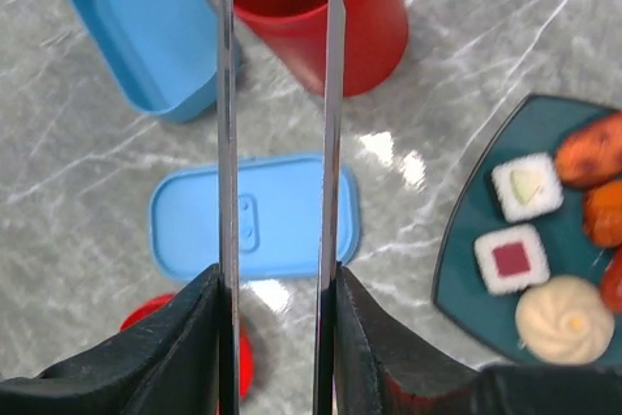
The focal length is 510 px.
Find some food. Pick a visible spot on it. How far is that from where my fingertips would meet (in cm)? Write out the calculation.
Where the fingertips would meet: pixel (278, 276), depth ≈ 14.9 cm
Food: pixel (563, 319), depth ≈ 32.3 cm
Ahead = object depth - fingertip depth = 32.3 - 14.9 = 17.4 cm
Right of the fingertips ≈ 17.5 cm
Down from the fingertips ≈ 4.9 cm
Total distance = sqrt(ahead^2 + right^2 + down^2) = sqrt(17.4^2 + 17.5^2 + 4.9^2) = 25.2 cm
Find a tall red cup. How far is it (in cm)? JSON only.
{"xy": [372, 18], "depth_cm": 31.3}
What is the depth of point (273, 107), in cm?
44.0
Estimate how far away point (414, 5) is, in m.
0.410
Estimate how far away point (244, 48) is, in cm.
45.1
